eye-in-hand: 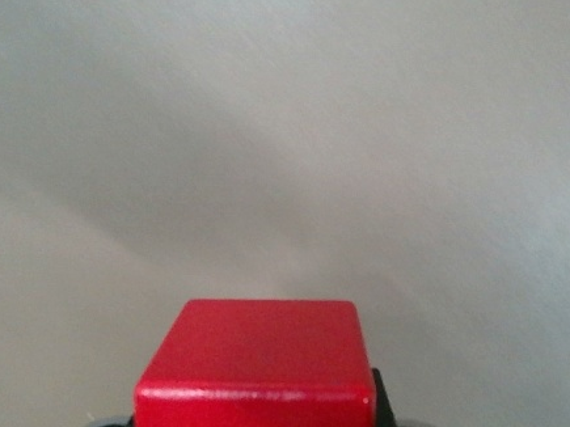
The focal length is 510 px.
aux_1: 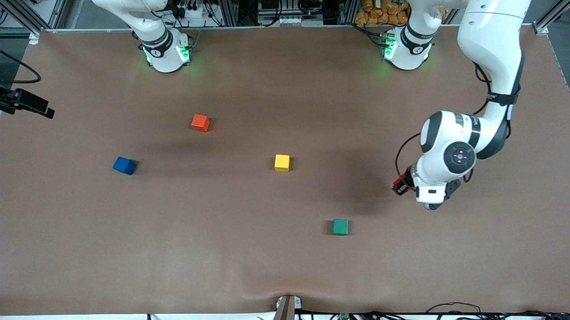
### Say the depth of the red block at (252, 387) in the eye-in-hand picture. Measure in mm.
104 mm

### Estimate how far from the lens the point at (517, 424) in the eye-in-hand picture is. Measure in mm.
248 mm

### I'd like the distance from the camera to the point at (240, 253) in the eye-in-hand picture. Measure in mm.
246 mm

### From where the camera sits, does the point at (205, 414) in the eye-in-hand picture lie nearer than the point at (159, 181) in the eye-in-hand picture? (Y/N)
Y

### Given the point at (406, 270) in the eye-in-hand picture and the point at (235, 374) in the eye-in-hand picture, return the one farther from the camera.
the point at (406, 270) in the eye-in-hand picture

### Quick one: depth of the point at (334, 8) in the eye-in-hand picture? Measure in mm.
217 mm

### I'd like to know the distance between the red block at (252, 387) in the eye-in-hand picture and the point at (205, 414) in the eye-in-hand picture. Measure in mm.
11 mm

